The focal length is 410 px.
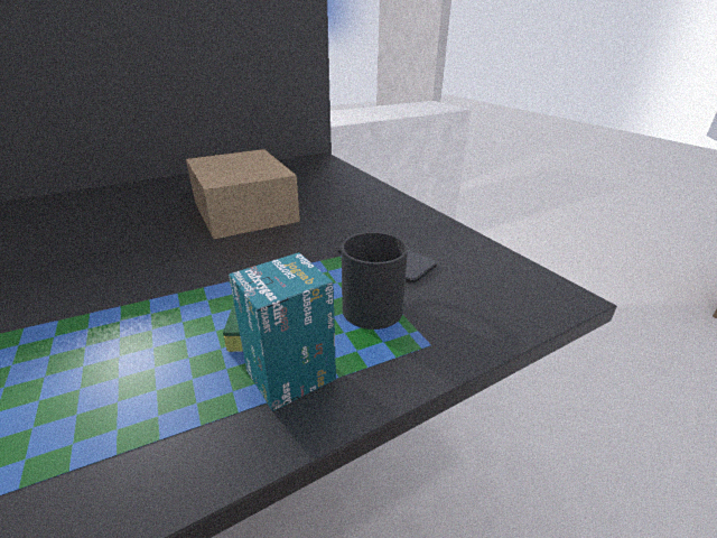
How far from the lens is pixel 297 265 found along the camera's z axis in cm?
38.8

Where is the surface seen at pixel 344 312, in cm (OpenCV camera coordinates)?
(-1.8, 5.5, 51.4)

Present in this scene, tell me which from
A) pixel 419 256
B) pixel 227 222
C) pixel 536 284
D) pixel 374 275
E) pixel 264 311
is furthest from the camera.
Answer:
pixel 227 222

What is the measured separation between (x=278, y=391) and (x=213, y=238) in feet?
1.31

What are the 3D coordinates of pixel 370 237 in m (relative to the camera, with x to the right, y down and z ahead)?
(0.015, -0.041, 0.517)

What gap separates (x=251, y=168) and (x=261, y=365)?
475 millimetres

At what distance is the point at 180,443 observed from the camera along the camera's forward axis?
364 mm

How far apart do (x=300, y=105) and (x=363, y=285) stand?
2.512ft

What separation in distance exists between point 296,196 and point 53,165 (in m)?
0.55

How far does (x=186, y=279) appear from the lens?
593 millimetres

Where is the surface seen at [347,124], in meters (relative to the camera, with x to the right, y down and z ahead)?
(-0.040, -0.534, 1.508)

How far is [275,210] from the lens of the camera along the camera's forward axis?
73.0 cm

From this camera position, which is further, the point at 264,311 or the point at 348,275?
the point at 348,275

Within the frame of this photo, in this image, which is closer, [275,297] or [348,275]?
[275,297]

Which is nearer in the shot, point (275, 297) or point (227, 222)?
point (275, 297)

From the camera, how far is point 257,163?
0.78 m

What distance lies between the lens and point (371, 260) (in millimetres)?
536

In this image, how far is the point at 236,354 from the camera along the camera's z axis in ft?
1.51

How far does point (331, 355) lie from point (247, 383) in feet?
0.31

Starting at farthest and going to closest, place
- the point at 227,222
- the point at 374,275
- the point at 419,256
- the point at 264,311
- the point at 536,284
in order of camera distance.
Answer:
the point at 227,222
the point at 419,256
the point at 536,284
the point at 374,275
the point at 264,311

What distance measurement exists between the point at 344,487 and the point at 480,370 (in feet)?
2.16

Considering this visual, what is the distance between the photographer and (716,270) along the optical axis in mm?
1784

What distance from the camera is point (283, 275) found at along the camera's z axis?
37.2 cm
